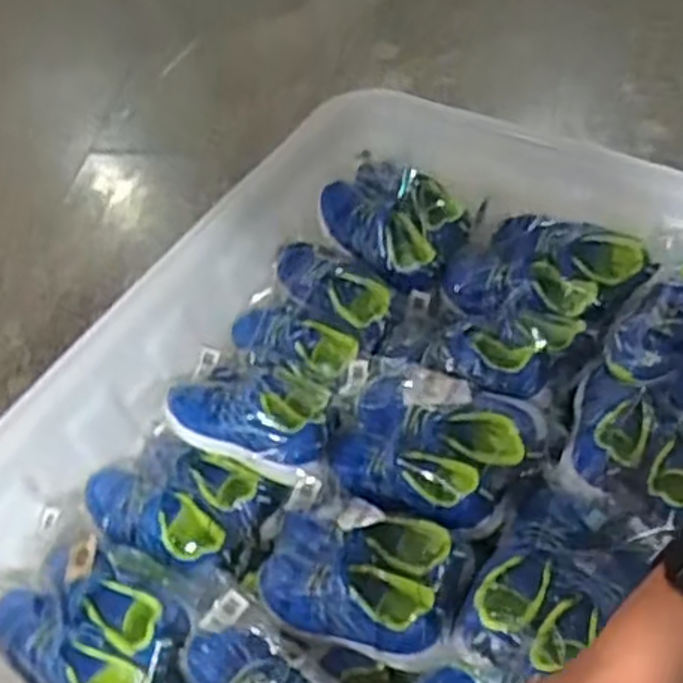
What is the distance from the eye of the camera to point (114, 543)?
1.023 metres

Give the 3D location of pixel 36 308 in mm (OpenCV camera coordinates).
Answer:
(-674, -67, 2055)

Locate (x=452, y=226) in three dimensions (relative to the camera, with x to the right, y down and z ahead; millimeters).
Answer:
(150, -154, 1196)

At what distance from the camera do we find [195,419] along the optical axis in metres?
1.063

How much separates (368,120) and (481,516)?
24.49 inches

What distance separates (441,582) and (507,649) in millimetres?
127

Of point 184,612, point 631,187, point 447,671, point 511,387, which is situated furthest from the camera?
point 631,187

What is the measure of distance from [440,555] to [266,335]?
1.278 ft

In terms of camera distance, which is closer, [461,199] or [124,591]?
[124,591]

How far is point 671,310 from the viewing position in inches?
40.52

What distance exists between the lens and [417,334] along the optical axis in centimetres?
114.4

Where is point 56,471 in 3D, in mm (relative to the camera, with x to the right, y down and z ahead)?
(-331, 154, 1050)

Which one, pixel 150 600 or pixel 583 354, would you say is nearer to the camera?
pixel 150 600

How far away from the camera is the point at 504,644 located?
0.796 metres

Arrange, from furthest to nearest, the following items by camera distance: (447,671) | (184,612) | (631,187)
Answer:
(631,187)
(184,612)
(447,671)

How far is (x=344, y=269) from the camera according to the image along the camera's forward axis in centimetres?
118.1

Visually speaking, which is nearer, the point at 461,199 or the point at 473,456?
the point at 473,456

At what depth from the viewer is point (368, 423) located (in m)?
1.012

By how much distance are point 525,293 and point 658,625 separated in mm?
704

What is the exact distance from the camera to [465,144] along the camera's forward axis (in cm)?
123.4

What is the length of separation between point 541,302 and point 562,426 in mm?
181

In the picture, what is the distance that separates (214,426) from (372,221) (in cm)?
36.0

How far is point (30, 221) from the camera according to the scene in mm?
2212
